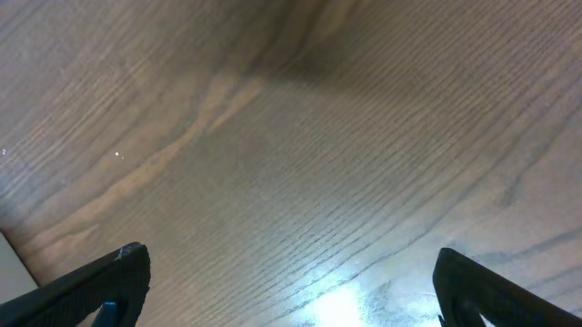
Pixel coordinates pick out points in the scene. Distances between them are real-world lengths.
direct distance the spot at pixel [394, 54]–the spot at pixel [362, 230]: 135 millimetres.
the spot at pixel [242, 228] depth: 249 millimetres.
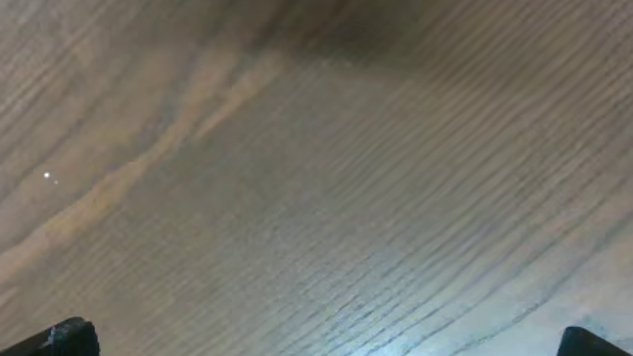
direct distance the spot at pixel [509, 320]–the spot at pixel [530, 229]: 45 millimetres.
the spot at pixel [509, 320] depth: 224 millimetres.
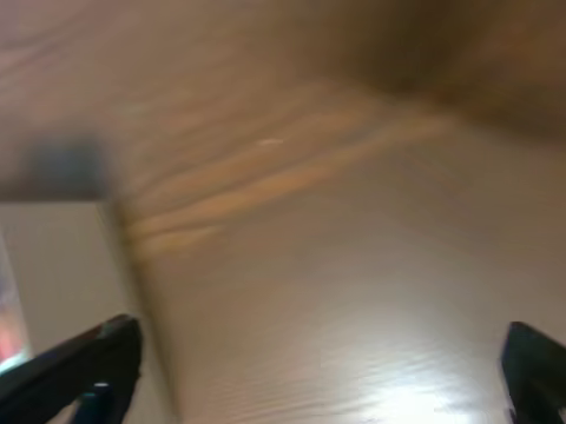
direct distance the spot at pixel [512, 75]–the spot at pixel [83, 189]: 329 millimetres.
the spot at pixel [269, 118] depth: 265 millimetres.
